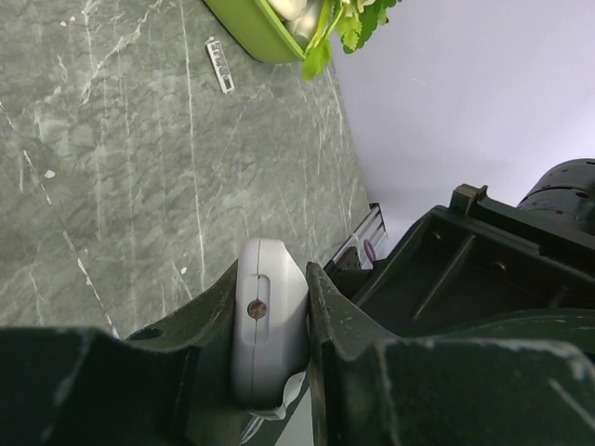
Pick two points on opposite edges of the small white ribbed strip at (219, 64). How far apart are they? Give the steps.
Physical span ≈ 6.3 cm
Edge pixels: (210, 37), (228, 91)
Span in pixels = √((228 − 210)² + (91 − 37)²) = 57 px
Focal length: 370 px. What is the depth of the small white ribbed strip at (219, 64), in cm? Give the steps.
Depth = focal length × physical span / span in pixels = 370 × 6.3 / 57 = 40.9 cm
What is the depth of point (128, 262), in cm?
30.8
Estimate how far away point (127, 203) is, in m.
0.31
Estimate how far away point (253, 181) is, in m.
0.46
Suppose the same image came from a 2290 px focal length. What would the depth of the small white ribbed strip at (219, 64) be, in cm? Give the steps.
Depth = focal length × physical span / span in pixels = 2290 × 6.3 / 57 = 253.1 cm
